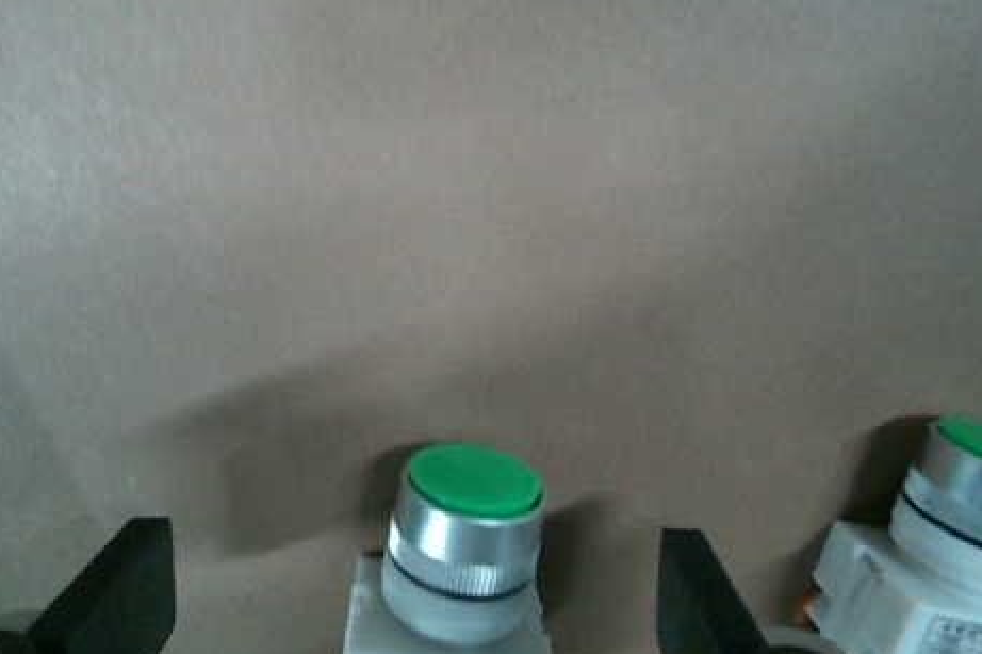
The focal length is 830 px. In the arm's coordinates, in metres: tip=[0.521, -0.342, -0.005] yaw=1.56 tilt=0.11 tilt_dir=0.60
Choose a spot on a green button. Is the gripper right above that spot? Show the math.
Green button: at (473, 480)
Where the gripper would land: (417, 576)
Error right in the picture ≈ 0.011 m
Error up in the picture ≈ 0.027 m
Picture right, in the arm's axes = (cos(yaw), sin(yaw)) = (cos(1.56), sin(1.56)) = (0.011, 1.000)
Picture up, in the arm's axes = (-sin(yaw), cos(yaw)) = (-1.000, 0.011)
Move = error right × picture right + error up × picture up = 0.011 × (0.011, 1.000) + 0.027 × (-1.000, 0.011) = (-0.027, 0.011) m
Target = tip + move = (0.521, -0.342) + (-0.027, 0.011) = (0.494, -0.331) m
Distance to move = √((-0.027)² + 0.011²) = 0.029 m
Lined up (within 0.02 m)? 0.029 ≥ 0.02, so no
